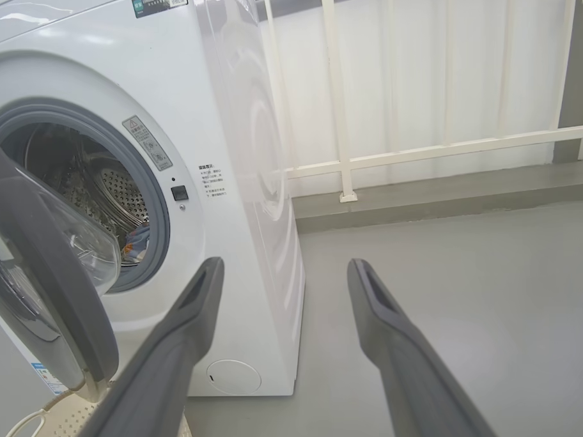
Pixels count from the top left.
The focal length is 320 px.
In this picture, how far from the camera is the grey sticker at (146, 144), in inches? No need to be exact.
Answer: 17 in
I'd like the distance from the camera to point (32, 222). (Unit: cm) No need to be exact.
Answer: 23 cm
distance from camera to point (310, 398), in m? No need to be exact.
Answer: 0.60 m
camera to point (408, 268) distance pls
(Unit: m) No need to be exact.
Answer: 0.94 m
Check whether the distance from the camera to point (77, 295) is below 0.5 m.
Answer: yes
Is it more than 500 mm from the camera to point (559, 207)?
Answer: yes
